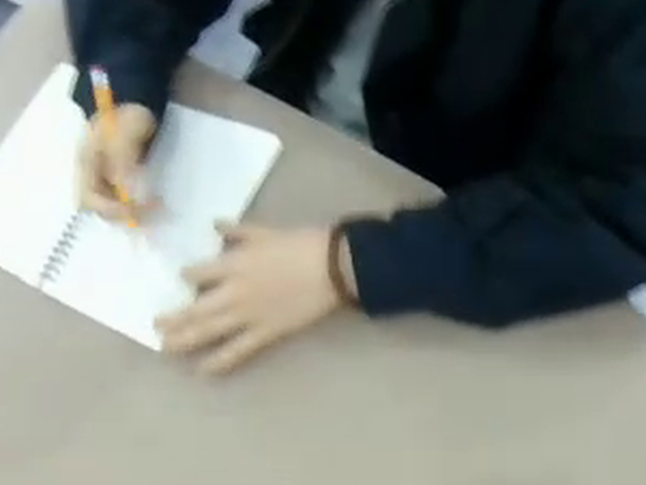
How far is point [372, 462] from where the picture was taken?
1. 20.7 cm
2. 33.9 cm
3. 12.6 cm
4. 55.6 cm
4
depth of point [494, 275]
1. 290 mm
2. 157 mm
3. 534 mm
3
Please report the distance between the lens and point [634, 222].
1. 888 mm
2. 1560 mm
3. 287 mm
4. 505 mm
4
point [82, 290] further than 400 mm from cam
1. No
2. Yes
2
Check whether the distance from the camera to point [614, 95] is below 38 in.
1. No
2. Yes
2
